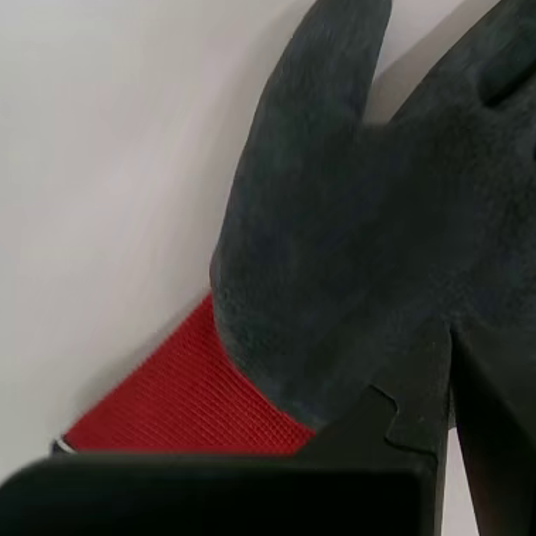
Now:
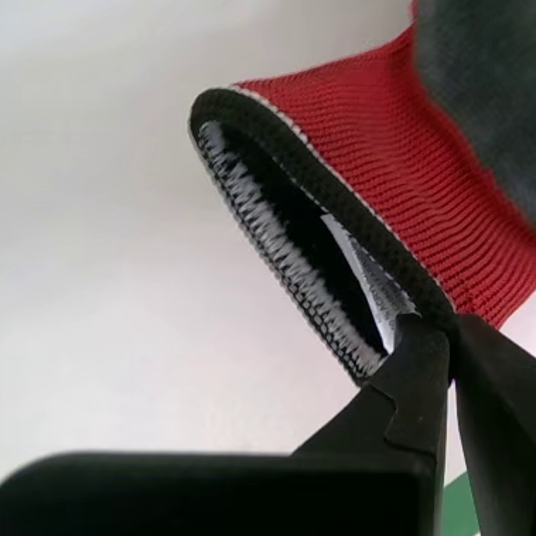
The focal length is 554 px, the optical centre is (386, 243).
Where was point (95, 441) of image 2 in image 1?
out of view
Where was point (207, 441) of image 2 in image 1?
out of view
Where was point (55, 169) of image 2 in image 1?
out of view
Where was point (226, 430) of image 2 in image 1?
out of view
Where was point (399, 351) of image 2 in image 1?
on the gripper
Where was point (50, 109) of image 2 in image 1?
out of view
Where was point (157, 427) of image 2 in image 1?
out of view
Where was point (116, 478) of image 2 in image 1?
on the gripper
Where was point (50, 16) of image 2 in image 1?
out of view
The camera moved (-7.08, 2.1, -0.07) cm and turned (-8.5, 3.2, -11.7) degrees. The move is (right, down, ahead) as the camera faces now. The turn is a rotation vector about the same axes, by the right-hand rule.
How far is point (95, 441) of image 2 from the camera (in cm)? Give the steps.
In image 1: out of view, so can't triangulate
Depth by eye ≈ 19.6 cm
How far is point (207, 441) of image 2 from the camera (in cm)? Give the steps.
In image 1: out of view, so can't triangulate
Depth by eye ≈ 20.1 cm
